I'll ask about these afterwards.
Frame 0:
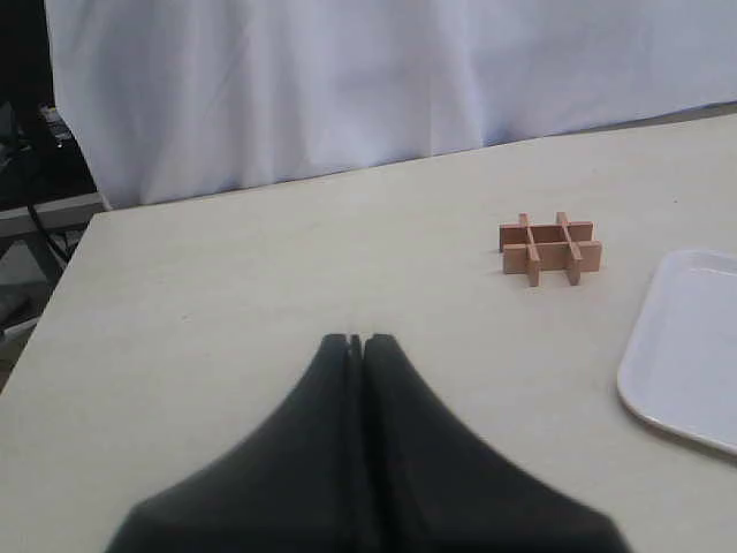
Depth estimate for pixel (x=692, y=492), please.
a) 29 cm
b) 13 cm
a) 29 cm

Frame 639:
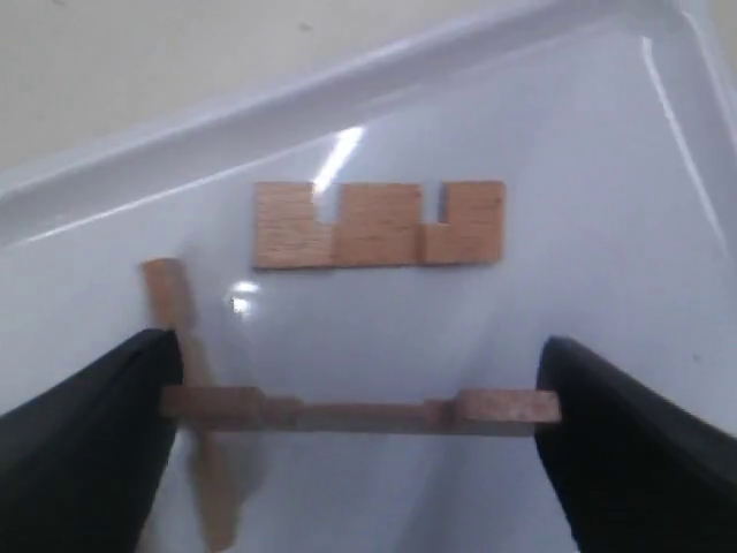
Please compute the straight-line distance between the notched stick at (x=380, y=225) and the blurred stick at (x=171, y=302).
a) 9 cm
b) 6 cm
b) 6 cm

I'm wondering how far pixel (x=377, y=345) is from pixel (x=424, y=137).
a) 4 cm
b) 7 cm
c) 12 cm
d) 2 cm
b) 7 cm

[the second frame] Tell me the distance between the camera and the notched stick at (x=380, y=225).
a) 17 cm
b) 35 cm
a) 17 cm

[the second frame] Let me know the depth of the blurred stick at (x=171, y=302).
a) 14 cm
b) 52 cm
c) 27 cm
a) 14 cm

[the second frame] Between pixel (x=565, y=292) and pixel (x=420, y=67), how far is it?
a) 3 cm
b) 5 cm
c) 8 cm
c) 8 cm

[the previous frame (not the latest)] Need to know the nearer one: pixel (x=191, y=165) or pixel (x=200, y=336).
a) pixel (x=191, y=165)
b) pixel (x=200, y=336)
b) pixel (x=200, y=336)

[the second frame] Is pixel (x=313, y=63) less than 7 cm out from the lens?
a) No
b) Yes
a) No

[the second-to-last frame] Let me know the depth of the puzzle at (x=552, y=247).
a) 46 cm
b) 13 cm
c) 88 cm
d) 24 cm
a) 46 cm

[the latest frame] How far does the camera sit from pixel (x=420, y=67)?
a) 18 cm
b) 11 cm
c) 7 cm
a) 18 cm

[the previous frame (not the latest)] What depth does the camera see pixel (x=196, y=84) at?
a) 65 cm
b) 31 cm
a) 65 cm

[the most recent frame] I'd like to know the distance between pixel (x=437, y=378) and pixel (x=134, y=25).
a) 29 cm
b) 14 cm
b) 14 cm

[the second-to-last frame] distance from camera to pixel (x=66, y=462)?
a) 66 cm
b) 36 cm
b) 36 cm

